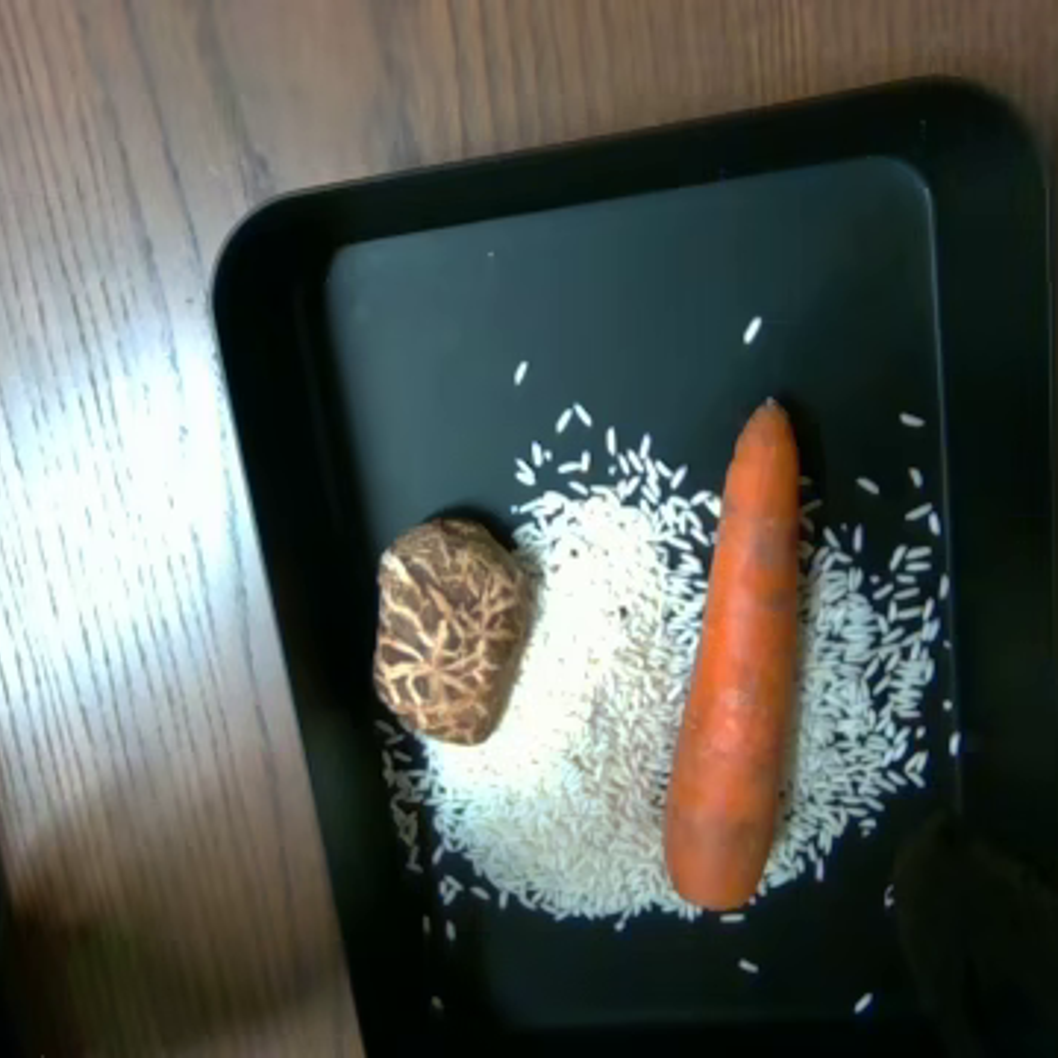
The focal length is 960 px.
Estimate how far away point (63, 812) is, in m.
0.318
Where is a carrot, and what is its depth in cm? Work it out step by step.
Pixel: (727, 759)
Edge pixels: (703, 907), (789, 424)
Apparent size = √((789 - 703)² + (907 - 424)²) = 491 px
Real size ≈ 13.1 cm
Depth = focal length × real size / apparent size = 960 × 13.1 / 491 = 25.6 cm
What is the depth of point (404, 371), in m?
0.262
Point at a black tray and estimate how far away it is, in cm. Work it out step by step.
Pixel: (833, 216)
Edge pixels: (291, 677), (1049, 541)
Apparent size = √((1049 - 291)² + (677 - 541)²) = 770 px
Real size ≈ 18.8 cm
Depth = focal length × real size / apparent size = 960 × 18.8 / 770 = 23.4 cm
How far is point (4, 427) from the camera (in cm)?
28.7
